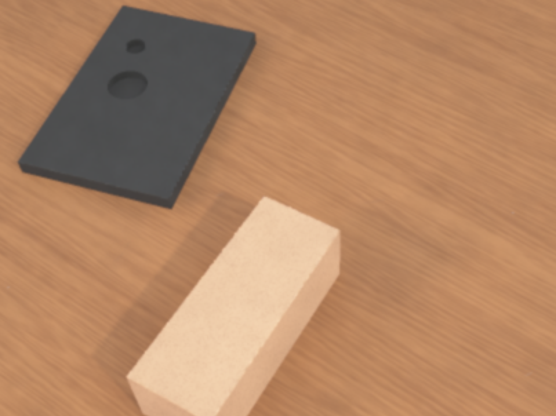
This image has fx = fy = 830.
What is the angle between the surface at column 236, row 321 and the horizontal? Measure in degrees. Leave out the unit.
0

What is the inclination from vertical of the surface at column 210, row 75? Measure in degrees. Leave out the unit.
90

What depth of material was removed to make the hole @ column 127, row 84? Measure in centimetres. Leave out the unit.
0.8

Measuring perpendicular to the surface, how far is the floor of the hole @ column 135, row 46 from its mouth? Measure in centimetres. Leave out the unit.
0.8

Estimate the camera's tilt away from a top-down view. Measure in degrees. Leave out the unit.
37

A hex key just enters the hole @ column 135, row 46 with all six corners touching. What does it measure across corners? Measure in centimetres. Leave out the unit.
1.9

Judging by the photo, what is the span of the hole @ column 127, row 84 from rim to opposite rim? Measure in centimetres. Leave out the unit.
3.5

